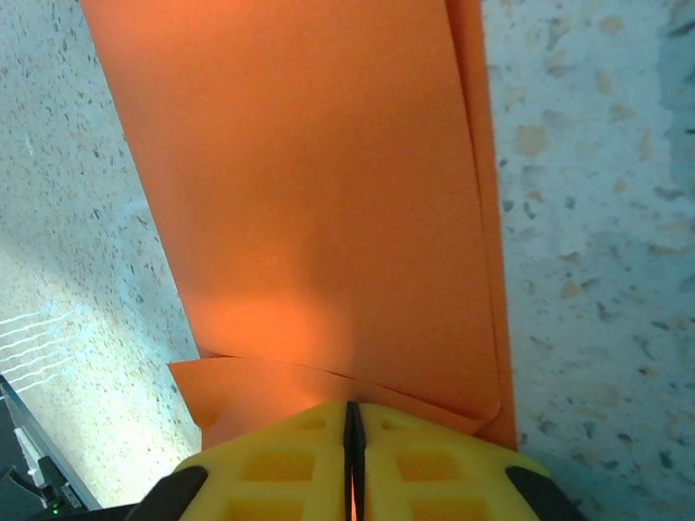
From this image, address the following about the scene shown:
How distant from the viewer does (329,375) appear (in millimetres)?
96

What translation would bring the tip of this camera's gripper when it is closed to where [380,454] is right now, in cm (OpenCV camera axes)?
(0.4, -0.5, -2.7)

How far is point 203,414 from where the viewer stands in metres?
0.143

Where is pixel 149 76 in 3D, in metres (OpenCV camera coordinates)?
(-0.051, -0.048, 0.108)

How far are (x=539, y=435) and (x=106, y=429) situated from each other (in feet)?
0.889

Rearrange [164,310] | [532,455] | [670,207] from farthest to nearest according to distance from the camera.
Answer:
[164,310], [532,455], [670,207]

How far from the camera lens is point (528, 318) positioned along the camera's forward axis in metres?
0.062

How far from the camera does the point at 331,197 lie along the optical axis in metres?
0.079

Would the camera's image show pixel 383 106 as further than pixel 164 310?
No

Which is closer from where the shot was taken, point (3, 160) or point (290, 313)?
point (290, 313)

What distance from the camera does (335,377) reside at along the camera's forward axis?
3.74 inches

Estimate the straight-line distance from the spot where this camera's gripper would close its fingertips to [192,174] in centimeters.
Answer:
7.2

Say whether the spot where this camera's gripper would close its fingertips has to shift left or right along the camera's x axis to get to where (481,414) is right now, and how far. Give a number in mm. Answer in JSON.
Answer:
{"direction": "right", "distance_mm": 21}

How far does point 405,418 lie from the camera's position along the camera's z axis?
0.079 m

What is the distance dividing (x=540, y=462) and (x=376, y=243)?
0.146 feet

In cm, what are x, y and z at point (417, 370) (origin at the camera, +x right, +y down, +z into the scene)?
(1.3, 2.0, 7.9)

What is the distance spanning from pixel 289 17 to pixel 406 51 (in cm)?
2.5

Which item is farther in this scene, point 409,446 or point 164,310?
point 164,310

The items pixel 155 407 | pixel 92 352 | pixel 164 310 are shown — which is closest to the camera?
pixel 164 310

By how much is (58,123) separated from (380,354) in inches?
6.39

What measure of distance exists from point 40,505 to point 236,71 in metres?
0.565

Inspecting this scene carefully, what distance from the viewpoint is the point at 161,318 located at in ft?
0.496

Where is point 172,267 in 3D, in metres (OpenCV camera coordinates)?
(-0.056, 0.001, 0.133)

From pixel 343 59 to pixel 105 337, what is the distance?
190 mm

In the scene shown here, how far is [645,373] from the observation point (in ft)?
0.176

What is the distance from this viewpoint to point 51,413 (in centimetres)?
38.6

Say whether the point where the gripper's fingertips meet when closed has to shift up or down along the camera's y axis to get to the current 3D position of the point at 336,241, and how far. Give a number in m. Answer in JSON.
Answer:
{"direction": "up", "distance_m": 0.039}
